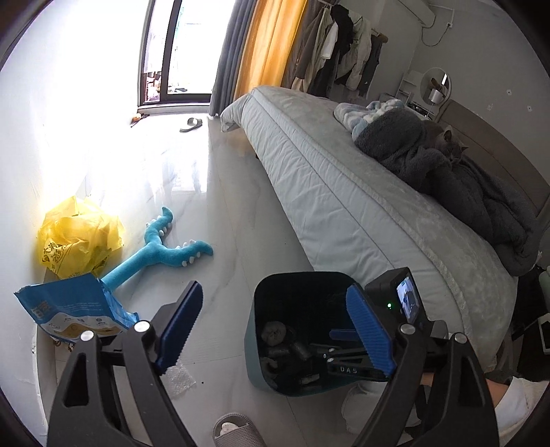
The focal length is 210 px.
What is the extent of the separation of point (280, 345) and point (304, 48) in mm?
1929

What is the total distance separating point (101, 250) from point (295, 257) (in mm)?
688

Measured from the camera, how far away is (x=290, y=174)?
0.605 metres

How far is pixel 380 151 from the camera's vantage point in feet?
1.519

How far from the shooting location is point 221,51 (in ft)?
3.952

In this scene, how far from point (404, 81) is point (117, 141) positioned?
313.7 centimetres

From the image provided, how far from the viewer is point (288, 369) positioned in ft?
1.557

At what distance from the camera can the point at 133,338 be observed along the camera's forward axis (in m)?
0.060

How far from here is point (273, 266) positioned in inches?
28.85

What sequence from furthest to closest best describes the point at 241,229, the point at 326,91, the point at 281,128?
the point at 326,91 → the point at 241,229 → the point at 281,128

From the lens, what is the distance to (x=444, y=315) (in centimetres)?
22.6

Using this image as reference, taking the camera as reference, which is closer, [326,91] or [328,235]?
[328,235]

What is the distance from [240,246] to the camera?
760 mm

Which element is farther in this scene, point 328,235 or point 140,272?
point 140,272

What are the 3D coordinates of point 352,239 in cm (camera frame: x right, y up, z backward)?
(15.7, -2.3, -40.1)

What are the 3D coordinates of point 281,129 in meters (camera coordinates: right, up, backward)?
(0.027, 0.344, -0.681)

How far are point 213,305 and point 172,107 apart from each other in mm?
1822

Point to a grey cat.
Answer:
(447, 138)
